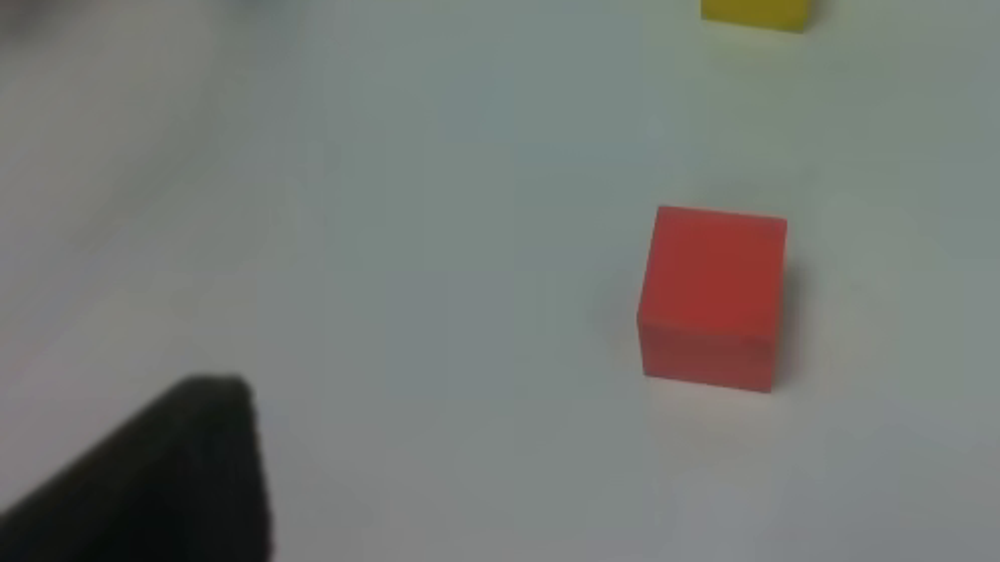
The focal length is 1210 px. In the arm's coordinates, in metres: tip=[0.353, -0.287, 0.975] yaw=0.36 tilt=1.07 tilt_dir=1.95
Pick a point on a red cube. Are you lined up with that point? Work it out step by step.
Red cube: at (715, 298)
Spot straight below the gripper: below the picture
Offset right in the picture ≈ 0.012 m
Offset up in the picture ≈ 0.130 m
Picture right, in the arm's axes = (cos(yaw), sin(yaw)) = (cos(0.36), sin(0.36)) = (0.936, 0.352)
Picture up, in the arm's axes = (-sin(yaw), cos(yaw)) = (-0.352, 0.936)
Move = offset right × picture right + offset up × picture up = 0.012 × (0.936, 0.352) + 0.130 × (-0.352, 0.936) = (-0.035, 0.126) m
Target = tip + move = (0.353, -0.287) + (-0.035, 0.126) = (0.318, -0.161) m
Length of the move = √((-0.035)² + 0.126²) = 0.131 m
Lined up (within 0.02 m)? 0.131 ≥ 0.02, so no
